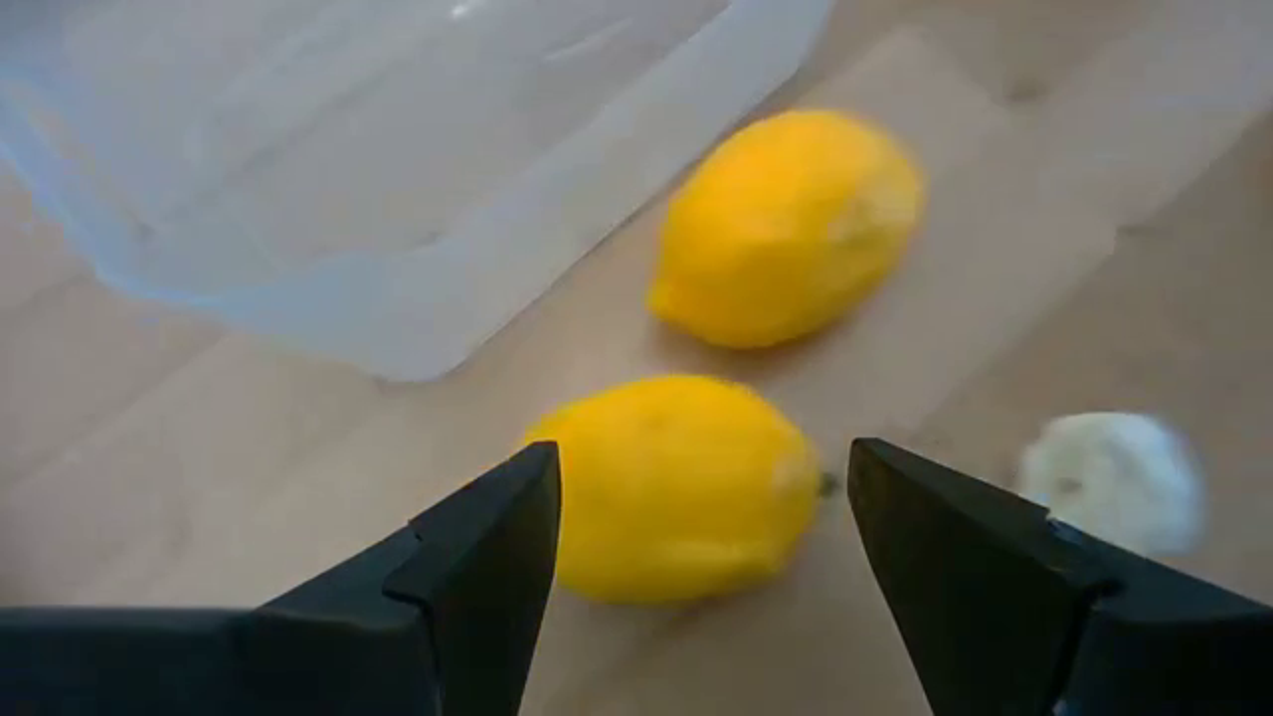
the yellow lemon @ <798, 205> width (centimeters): 6.5
